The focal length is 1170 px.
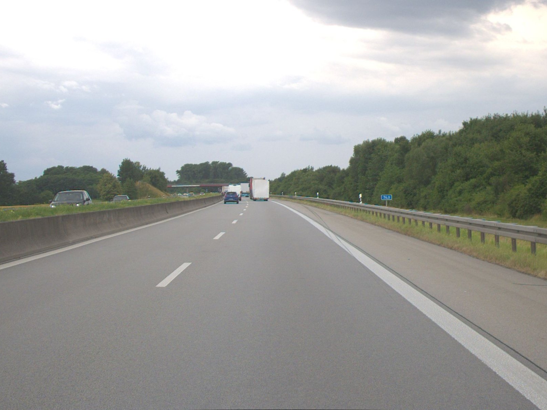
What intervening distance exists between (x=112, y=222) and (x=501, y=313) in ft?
89.7

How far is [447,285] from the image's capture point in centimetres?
1859

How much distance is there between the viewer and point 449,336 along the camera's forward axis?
12.2 meters

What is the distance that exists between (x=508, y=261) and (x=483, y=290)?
652 centimetres

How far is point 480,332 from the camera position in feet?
41.2

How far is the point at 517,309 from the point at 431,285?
3864 mm

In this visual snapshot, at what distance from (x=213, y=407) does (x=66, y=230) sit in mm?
24405

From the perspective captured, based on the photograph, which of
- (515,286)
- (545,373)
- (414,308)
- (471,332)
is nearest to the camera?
(545,373)

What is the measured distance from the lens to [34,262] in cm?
2458

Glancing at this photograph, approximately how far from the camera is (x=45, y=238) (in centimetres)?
2900

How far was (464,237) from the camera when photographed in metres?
33.0

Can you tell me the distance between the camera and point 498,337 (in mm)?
12126

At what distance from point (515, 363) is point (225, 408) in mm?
3176

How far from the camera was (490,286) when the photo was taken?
18516 millimetres

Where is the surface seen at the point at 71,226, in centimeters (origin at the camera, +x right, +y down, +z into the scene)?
(-564, 59, 3271)

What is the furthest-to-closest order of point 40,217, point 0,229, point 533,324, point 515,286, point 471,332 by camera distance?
point 40,217
point 0,229
point 515,286
point 533,324
point 471,332

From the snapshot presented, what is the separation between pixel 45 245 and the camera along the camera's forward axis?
2856cm

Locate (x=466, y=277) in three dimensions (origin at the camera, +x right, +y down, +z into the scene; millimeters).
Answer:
(3358, 1257, 20391)

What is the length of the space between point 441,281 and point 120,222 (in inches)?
964

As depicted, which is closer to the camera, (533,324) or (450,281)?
(533,324)

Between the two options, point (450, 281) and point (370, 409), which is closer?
point (370, 409)

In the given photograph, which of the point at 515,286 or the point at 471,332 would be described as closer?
the point at 471,332

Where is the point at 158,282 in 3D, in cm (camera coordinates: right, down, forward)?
(-189, 127, 1932)
